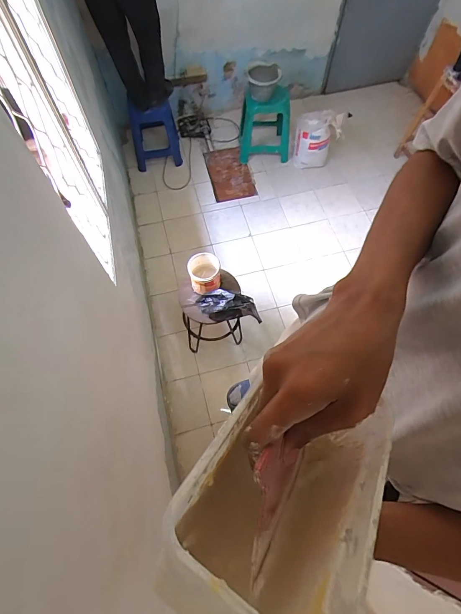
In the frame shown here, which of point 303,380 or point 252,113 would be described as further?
point 252,113

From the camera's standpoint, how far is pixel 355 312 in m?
0.237

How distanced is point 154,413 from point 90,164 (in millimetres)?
1269

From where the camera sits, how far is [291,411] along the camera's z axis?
207mm

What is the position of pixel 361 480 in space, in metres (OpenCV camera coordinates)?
(0.096, 0.128, 0.246)

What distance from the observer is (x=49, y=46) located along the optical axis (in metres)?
1.296

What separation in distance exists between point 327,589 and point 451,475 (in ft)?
0.528

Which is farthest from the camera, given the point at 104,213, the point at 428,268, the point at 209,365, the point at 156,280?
the point at 156,280

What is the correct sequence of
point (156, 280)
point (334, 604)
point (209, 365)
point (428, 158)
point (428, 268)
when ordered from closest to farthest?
point (334, 604)
point (428, 268)
point (428, 158)
point (209, 365)
point (156, 280)

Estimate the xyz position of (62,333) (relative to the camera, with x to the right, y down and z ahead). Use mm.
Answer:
(-600, 95, 1192)

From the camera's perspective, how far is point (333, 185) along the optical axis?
257.2 cm

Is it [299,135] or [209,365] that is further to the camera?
[299,135]

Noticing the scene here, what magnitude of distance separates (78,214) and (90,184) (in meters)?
0.179

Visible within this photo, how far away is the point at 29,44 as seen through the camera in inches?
43.68

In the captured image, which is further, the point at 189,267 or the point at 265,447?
the point at 189,267

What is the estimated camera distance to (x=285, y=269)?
2278 millimetres

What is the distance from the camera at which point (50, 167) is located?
1140mm

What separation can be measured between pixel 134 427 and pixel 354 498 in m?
1.386

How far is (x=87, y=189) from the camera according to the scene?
1.376 m

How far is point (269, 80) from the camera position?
2306mm

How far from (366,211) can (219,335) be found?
1686mm

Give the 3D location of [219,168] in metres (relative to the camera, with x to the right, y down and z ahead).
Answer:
(-0.087, -1.131, 2.728)

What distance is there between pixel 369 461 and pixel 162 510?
4.326ft
